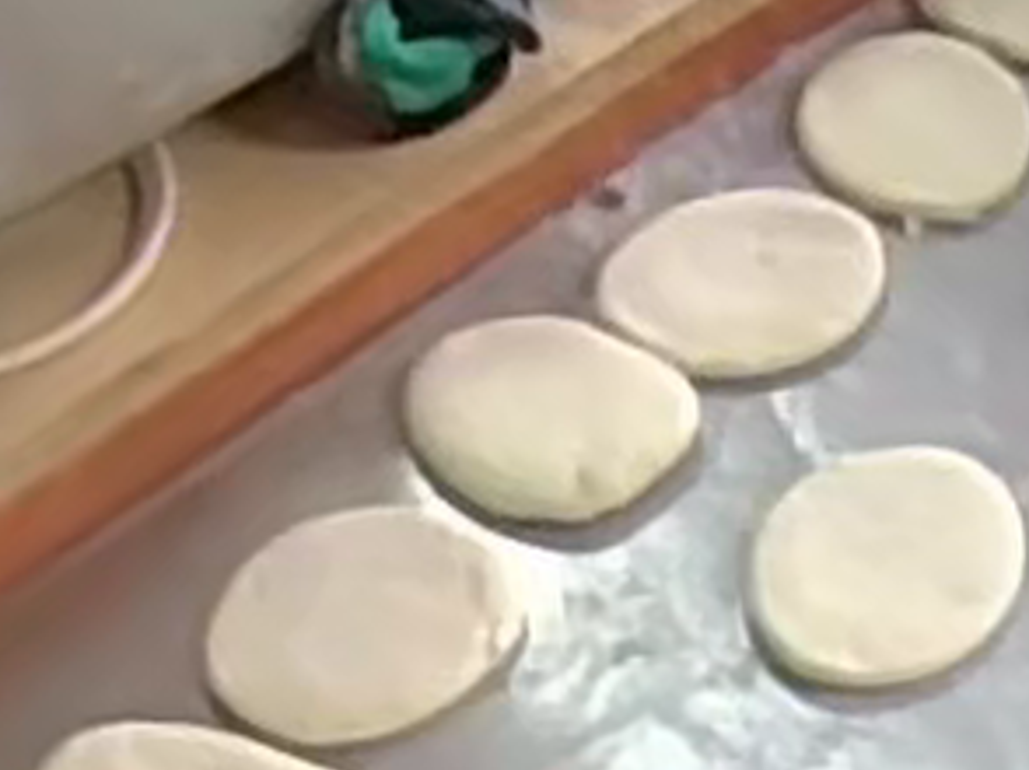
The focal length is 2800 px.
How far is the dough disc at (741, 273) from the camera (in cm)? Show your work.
Opposite edges: (593, 289), (885, 288)
Actual size ≈ 9.2 cm
Size in the image = √((885 - 593)² + (289 - 288)²) = 292 px
Depth = focal length × actual size / size in the image = 2800 × 9.2 / 292 = 88.2 cm
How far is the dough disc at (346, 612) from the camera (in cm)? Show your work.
Opposite edges: (205, 631), (526, 631)
Actual size ≈ 9.0 cm
Size in the image = 526 - 205 = 321 px
Depth = focal length × actual size / size in the image = 2800 × 9.0 / 321 = 78.5 cm
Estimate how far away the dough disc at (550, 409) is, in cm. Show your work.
Opposite edges: (402, 421), (700, 421)
Actual size ≈ 9.0 cm
Size in the image = 700 - 402 = 298 px
Depth = focal length × actual size / size in the image = 2800 × 9.0 / 298 = 84.6 cm
